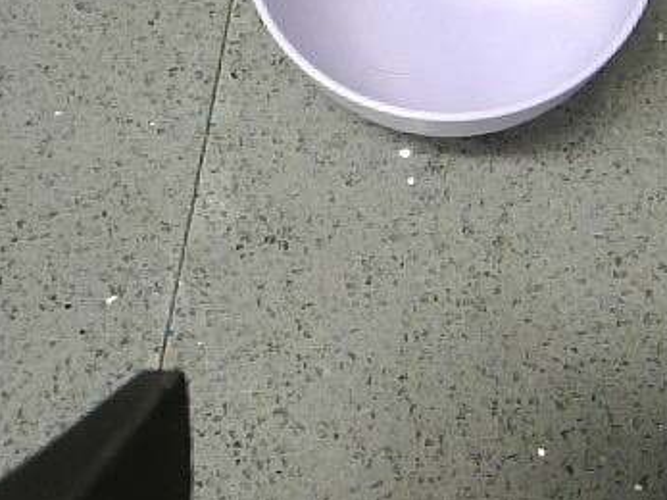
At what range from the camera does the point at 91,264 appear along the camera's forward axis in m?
0.343

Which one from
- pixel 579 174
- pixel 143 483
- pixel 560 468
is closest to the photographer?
pixel 143 483

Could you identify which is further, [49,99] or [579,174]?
[49,99]

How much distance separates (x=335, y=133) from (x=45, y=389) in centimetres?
13.0

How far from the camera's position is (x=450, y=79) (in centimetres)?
33.7

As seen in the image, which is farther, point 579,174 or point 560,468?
point 579,174

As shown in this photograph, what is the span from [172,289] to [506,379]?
118mm

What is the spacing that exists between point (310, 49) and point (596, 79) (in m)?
0.108

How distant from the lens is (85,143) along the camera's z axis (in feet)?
1.174

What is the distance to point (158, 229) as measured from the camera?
0.344 m

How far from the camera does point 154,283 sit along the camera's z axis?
13.32 inches

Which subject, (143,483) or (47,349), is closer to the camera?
(143,483)

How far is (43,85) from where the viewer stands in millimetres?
367

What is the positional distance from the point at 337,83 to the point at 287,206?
0.065m

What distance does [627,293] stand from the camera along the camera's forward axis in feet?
1.044

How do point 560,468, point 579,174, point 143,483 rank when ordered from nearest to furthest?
point 143,483, point 560,468, point 579,174

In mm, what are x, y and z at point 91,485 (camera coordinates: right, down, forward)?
(-22, 21, 91)

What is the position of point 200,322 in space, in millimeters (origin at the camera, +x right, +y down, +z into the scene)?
(-44, 24, 332)

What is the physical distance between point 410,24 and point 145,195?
11.4cm

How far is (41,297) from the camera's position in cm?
34.2

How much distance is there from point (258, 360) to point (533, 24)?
15.3 centimetres

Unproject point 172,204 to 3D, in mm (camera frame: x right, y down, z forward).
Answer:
(-57, -16, 347)

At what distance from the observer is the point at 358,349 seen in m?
0.323
